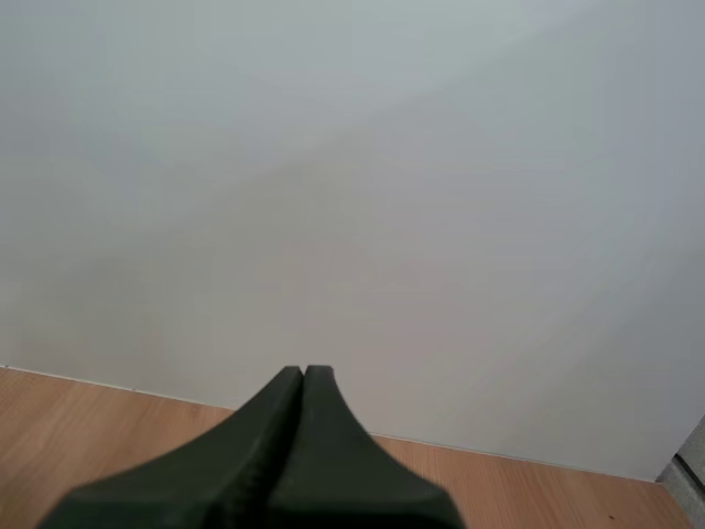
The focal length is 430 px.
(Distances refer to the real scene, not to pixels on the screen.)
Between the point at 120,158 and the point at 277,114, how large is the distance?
0.137 m

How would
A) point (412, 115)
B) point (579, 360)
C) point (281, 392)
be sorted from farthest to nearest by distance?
point (579, 360)
point (412, 115)
point (281, 392)

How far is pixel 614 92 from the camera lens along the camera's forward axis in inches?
12.29

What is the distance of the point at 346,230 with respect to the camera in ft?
1.209

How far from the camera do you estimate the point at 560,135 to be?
0.326 metres

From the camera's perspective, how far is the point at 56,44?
12.15 inches

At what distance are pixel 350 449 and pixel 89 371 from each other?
19.16 inches

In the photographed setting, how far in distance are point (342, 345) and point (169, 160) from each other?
0.229m

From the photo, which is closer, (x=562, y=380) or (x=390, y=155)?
(x=390, y=155)

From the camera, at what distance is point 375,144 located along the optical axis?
0.335 metres

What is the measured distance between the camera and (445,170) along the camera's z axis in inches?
13.44

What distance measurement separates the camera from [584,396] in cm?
44.1

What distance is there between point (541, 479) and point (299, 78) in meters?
0.469

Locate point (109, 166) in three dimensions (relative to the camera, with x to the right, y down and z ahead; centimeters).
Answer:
(-20.3, -8.4, 35.0)

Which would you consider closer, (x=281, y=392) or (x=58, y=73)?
(x=281, y=392)

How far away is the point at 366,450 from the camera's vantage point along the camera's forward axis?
72 millimetres

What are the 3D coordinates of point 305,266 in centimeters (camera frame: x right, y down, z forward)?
(-4.5, -0.3, 38.6)

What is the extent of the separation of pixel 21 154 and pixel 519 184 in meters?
0.409

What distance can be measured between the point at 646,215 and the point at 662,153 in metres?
0.051

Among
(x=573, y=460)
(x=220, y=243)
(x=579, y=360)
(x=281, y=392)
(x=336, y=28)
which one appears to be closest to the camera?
(x=281, y=392)

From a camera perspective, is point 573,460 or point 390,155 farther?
point 573,460

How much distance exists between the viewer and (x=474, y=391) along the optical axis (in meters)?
0.444

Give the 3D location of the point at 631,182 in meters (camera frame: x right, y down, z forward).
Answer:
(0.223, -0.070, 0.341)
